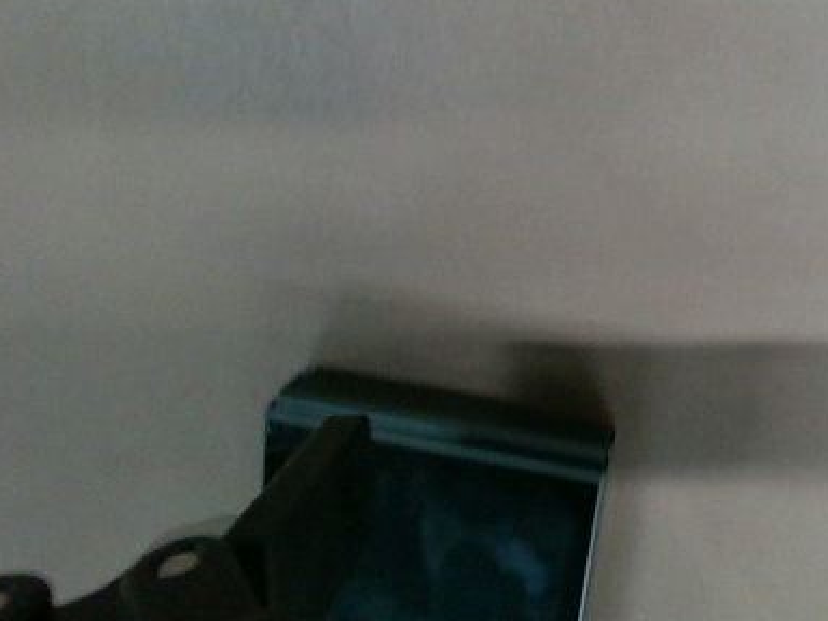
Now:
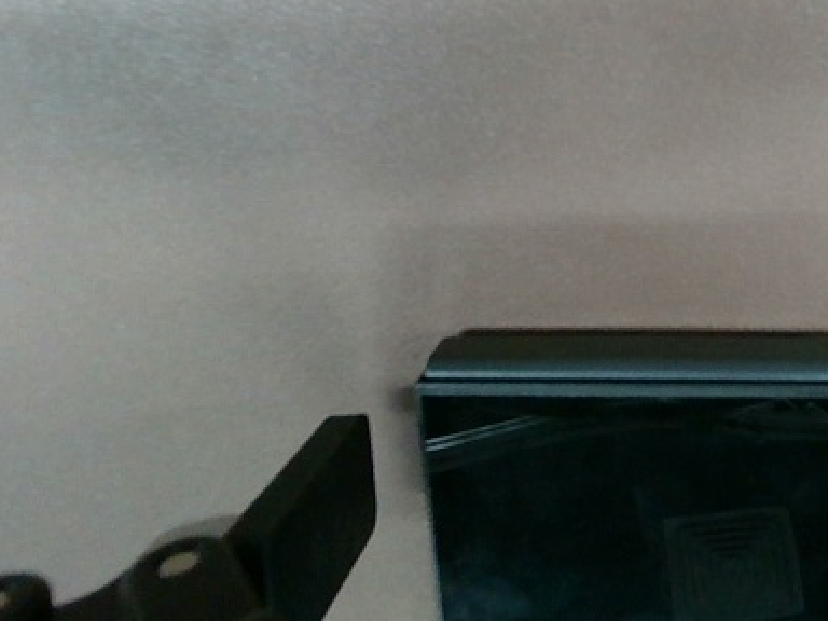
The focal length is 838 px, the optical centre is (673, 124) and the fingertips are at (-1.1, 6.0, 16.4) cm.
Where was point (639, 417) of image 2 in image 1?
[434, 462]
